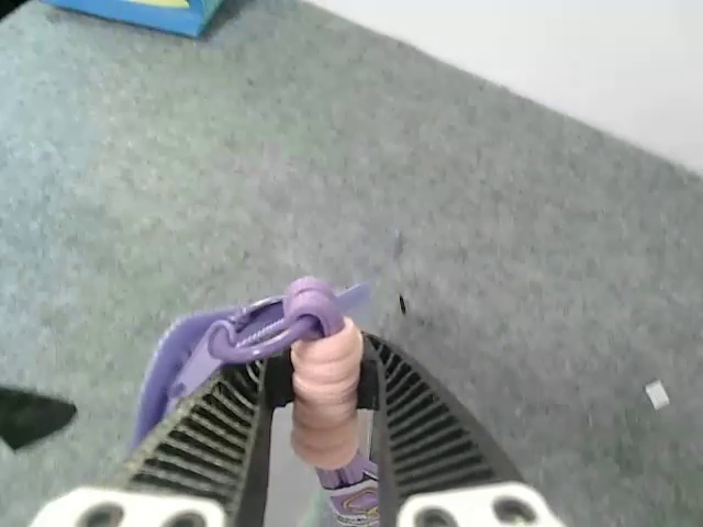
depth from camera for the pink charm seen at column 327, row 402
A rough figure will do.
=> approximately 0.12 meters
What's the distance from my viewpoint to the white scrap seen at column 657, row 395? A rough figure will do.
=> approximately 0.33 meters
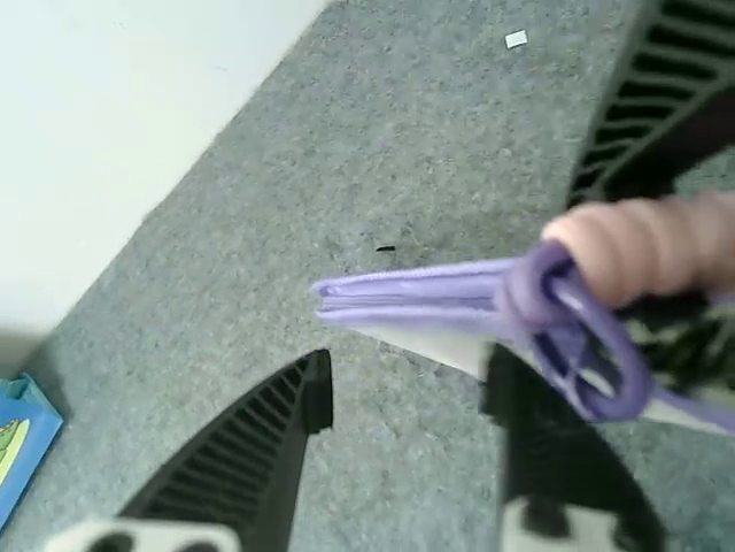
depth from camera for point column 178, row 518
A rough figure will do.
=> approximately 0.08 meters
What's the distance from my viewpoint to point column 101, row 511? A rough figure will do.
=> approximately 0.37 meters
